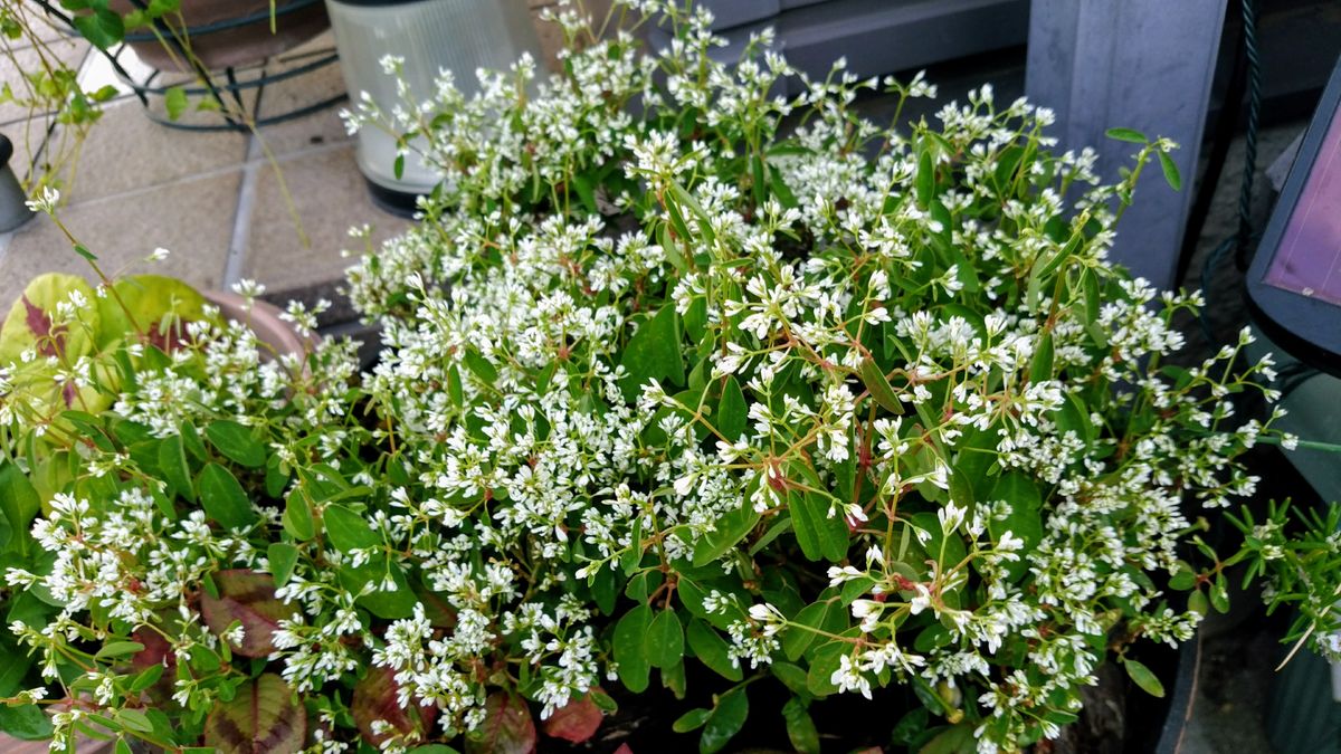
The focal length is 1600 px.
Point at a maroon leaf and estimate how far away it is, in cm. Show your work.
Position in the image: (246, 609)
Endpoints: (216, 573), (274, 649)
Size in pixels = sqrt((274 - 216)**2 + (649 - 573)**2) = 96 px
Actual size ~ 4.6 cm
Distance from the camera = focal length * actual size / size in pixels = 1600 * 4.6 / 96 = 76.7 cm
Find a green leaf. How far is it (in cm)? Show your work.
Position in the image: (1018, 515)
Endpoints: (1015, 471), (1019, 575)
Size in pixels = sqrt((1019 - 1015)**2 + (575 - 471)**2) = 104 px
Actual size ~ 4.8 cm
Distance from the camera = focal length * actual size / size in pixels = 1600 * 4.8 / 104 = 73.8 cm
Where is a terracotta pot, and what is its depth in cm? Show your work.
Position in the image: (260, 322)
Endpoints: (203, 292), (307, 351)
Size in pixels = sqrt((307 - 203)**2 + (351 - 292)**2) = 120 px
Actual size ~ 7.3 cm
Distance from the camera = focal length * actual size / size in pixels = 1600 * 7.3 / 120 = 97.3 cm
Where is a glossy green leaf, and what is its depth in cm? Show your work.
Position in the image: (653, 353)
Endpoints: (633, 399), (673, 305)
Size in pixels = sqrt((673 - 633)**2 + (399 - 305)**2) = 102 px
Actual size ~ 4.8 cm
Distance from the camera = focal length * actual size / size in pixels = 1600 * 4.8 / 102 = 75.3 cm
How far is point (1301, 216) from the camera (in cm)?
78.9
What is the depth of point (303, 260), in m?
1.276
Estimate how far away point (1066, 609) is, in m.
0.738
